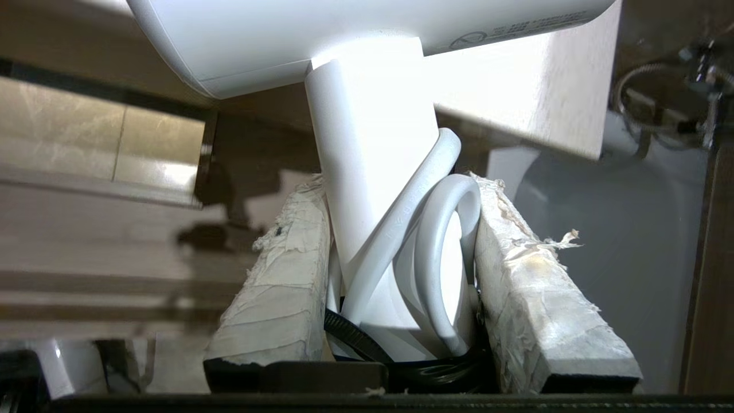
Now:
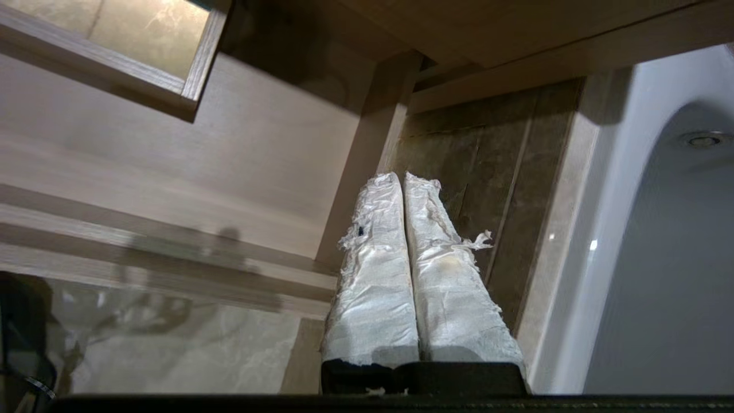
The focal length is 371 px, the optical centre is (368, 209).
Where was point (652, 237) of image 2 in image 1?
[584, 225]
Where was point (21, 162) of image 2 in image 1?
[100, 259]
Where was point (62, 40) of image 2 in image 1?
[119, 191]
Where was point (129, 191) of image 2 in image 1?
[169, 264]
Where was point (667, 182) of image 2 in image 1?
[584, 182]
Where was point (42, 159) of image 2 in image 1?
[112, 255]
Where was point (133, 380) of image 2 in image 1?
[189, 389]
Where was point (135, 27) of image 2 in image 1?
[149, 130]
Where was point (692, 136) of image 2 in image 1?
hidden
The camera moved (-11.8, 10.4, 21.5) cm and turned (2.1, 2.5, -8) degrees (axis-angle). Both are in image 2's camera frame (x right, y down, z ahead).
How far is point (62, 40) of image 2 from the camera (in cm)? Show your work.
Same point in image 1: (119, 191)
Lens distortion: small
Without the rotation = (119, 191) rotated by (-2.1, -2.5, 8) degrees = (100, 168)
Shift in y = 168 - 40 = 128 px
Pixels from centre = 168 - 209 = -41 px
Depth = (focal length * move down - pixels from centre * move ahead) / shift = (371 * 10.4 - (-41) * 21.5) / 128 = (3858.4 - (-881.5)) / 128 = 4739.9 / 128 = 37.0 cm
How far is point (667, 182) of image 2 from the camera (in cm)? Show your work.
Same point in image 1: (584, 182)
Lens distortion: small
Without the rotation = (584, 182) rotated by (-2.1, -2.5, 8) degrees = (563, 225)
Shift in x = 563 - 667 = -104 px
Pixels from centre = 563 - 368 = 195 px
Depth = (focal length * move right - pixels from centre * move ahead) / shift = (371 * (-11.8) - 195 * 21.5) / (-104) = (-4377.8 - 4192.5) / (-104) = -8570.3 / (-104) = 82.4 cm
